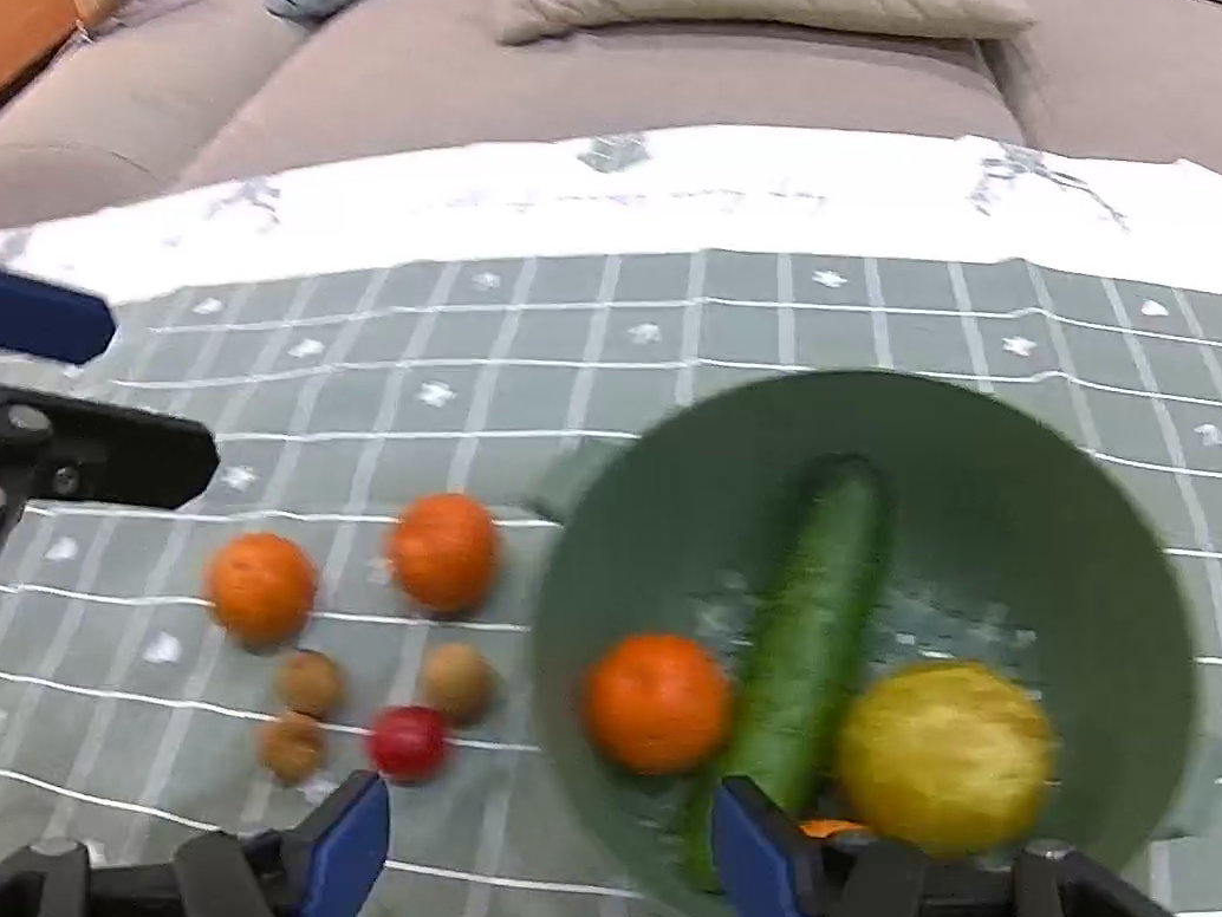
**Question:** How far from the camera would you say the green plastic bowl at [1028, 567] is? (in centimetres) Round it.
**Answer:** 28

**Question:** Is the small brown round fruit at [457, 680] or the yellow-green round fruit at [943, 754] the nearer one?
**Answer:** yellow-green round fruit

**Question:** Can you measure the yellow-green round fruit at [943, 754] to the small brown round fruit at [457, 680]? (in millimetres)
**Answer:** 168

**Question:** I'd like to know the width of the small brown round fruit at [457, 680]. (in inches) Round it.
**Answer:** 1

